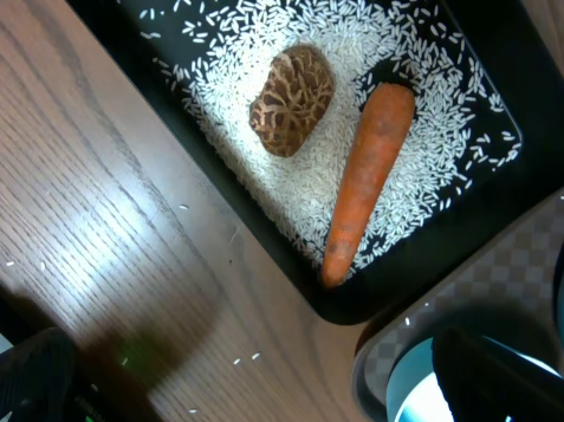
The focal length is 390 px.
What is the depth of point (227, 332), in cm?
27.9
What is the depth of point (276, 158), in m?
0.247
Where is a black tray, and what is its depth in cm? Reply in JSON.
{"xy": [386, 286], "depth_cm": 25.0}
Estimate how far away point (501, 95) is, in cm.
24.1
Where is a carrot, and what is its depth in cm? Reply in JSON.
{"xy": [388, 110], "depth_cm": 21.5}
